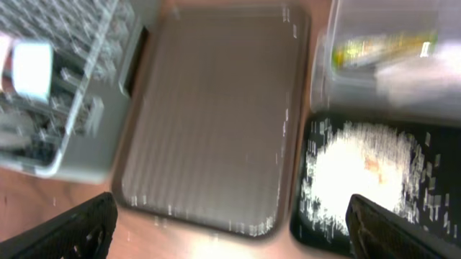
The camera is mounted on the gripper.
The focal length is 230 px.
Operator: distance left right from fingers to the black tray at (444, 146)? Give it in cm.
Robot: right: 28.3
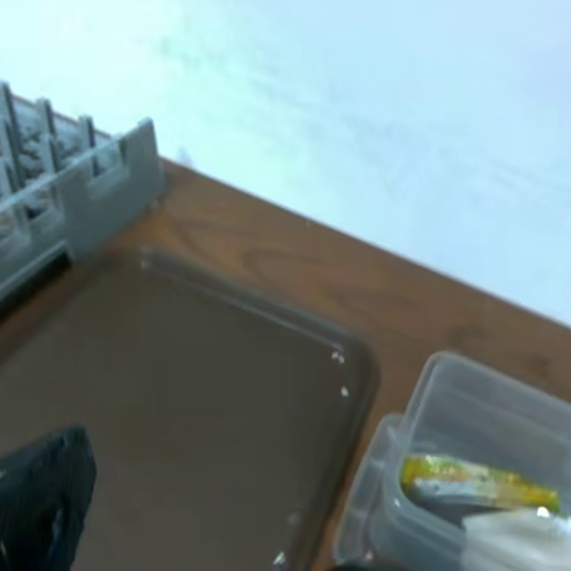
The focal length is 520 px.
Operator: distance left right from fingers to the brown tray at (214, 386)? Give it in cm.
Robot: left: 11.0
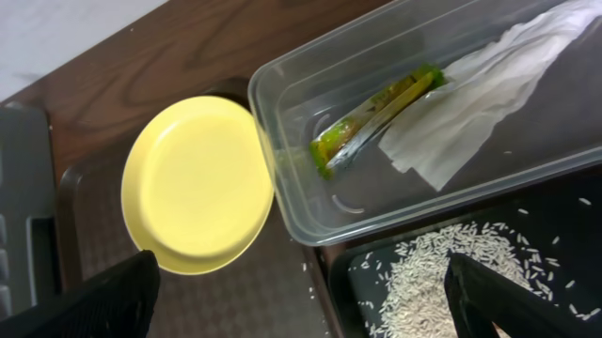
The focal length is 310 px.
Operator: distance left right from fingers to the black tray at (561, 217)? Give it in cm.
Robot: right: 20.1
